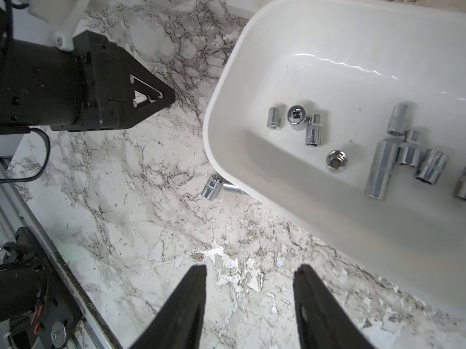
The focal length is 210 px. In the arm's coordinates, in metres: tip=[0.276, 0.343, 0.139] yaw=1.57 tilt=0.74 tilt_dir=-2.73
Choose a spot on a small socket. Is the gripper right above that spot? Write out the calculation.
Small socket: at (273, 124)
Spot straight below the gripper: (289, 238)
Gap right in the picture ~ -0.012 m
Gap up in the picture ~ 0.112 m
Picture right, in the arm's axes = (cos(yaw), sin(yaw)) = (cos(1.57), sin(1.57)) = (0.001, 1.000)
Picture up, in the arm's axes = (-sin(yaw), cos(yaw)) = (-1.000, 0.001)
Move = gap right * picture right + gap up * picture up = -0.012 * (0.001, 1.000) + 0.112 * (-1.000, 0.001) = (-0.112, -0.012) m
Target = tip + move = (0.276, 0.343) + (-0.112, -0.012) = (0.164, 0.331) m
Length of the move = sqrt((-0.112)**2 + (-0.012)**2) = 0.113 m
Lined up (within 0.02 m)? 0.113 >= 0.02, so no
